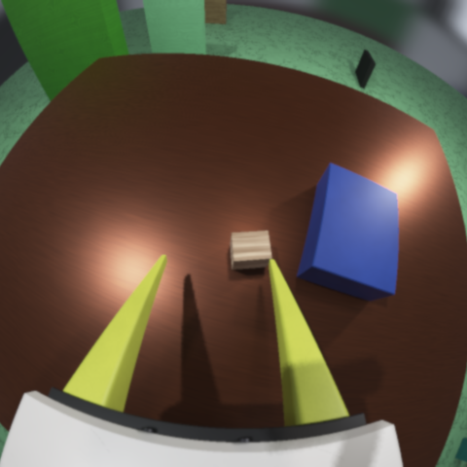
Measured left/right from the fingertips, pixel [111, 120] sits 157 millimeters to the left.
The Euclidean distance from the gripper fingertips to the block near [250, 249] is 26 millimeters.
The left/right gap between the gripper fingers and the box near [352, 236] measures 103 millimeters to the right.
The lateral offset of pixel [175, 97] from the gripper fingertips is 72 millimeters to the left.
